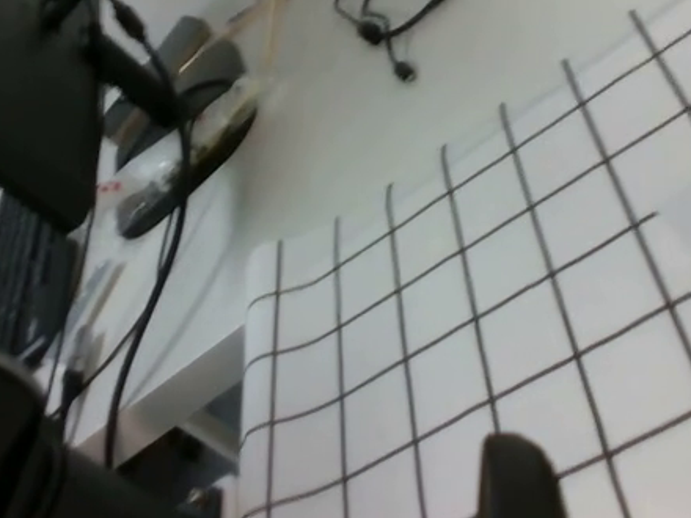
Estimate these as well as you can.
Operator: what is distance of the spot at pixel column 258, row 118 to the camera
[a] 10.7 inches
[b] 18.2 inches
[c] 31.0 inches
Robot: c
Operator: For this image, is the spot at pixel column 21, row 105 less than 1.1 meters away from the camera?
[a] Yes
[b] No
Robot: a
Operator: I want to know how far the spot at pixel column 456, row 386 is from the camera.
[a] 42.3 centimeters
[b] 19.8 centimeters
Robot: a
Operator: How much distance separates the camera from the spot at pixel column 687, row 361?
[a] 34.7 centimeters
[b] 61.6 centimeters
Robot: a
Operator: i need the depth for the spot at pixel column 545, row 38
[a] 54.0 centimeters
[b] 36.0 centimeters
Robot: a
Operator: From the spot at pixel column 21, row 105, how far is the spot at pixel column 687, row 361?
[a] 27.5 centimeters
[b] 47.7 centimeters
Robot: b
